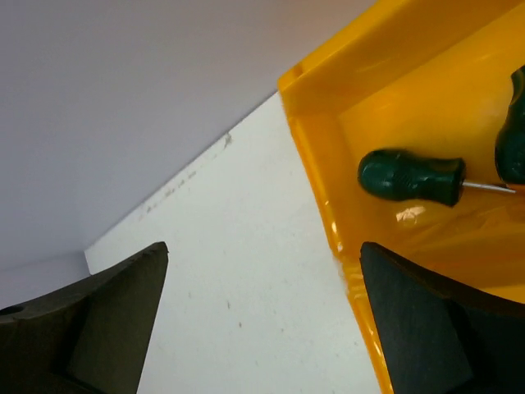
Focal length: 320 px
Drag the green-handled screwdriver at 411,176 horizontally toward the nearest side edge of the frame. Which of its sides is at the back, right or left? Answer: left
If you cut the picture in two and binned the half without the green-handled screwdriver at 411,176, which half, left or right, did you bin? Answer: left
